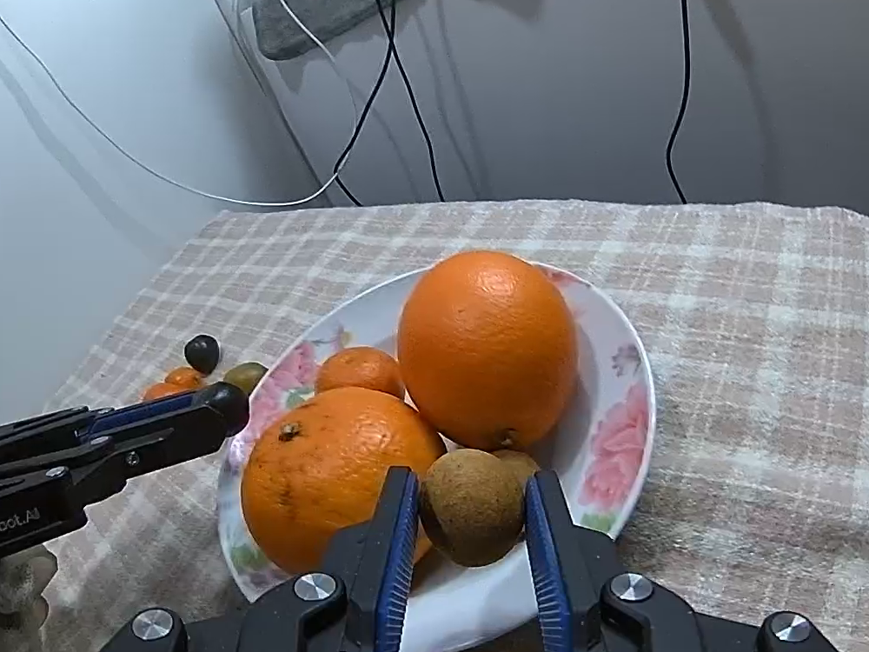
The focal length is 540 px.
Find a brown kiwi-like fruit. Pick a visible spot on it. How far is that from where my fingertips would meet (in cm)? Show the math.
Where the fingertips would meet: at (471, 498), depth ≈ 12.9 cm
Brown kiwi-like fruit: at (472, 510), depth ≈ 11.9 cm
Ahead = object depth - fingertip depth = 11.9 - 12.9 = -1.0 cm
Right of the fingertips ≈ 0.0 cm
Down from the fingertips ≈ 0.0 cm
Distance = √(ahead² + right² + down²) = √((-1.0)² + 0.0² + 0.0²) = 1.0 cm
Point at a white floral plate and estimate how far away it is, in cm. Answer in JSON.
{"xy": [626, 428], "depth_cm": 16.8}
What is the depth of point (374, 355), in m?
0.226
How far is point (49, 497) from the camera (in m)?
0.118
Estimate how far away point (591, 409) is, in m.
0.187
